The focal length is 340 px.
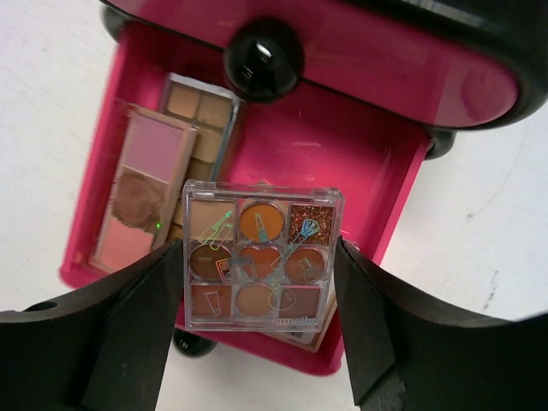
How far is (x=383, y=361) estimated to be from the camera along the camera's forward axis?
82mm

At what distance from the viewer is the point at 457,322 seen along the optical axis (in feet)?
0.20

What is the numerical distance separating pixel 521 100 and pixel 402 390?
0.10 m

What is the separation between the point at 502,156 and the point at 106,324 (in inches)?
12.39

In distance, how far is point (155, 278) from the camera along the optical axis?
10.6 cm

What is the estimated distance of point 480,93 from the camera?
11.3 centimetres

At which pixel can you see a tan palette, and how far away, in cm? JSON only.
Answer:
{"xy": [202, 107], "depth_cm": 19.1}

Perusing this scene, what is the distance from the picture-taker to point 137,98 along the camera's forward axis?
0.19 meters

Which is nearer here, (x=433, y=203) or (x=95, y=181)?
(x=95, y=181)

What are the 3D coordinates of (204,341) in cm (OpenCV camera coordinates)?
(-4.1, 7.7, 19.8)

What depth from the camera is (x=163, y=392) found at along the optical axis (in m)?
0.26

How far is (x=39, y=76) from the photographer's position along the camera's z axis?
0.28 meters

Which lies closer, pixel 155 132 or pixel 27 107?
pixel 155 132

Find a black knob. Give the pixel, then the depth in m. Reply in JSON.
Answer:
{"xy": [264, 58], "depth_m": 0.114}

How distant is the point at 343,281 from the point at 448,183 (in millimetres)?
198

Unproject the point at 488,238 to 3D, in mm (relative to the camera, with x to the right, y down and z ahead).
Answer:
(176, 23, 273)

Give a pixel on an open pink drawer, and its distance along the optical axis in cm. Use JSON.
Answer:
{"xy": [377, 172], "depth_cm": 20.2}

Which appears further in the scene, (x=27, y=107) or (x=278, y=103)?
(x=27, y=107)

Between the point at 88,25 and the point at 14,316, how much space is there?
0.987ft

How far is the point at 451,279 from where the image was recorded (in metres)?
0.27

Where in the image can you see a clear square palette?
(257, 214)
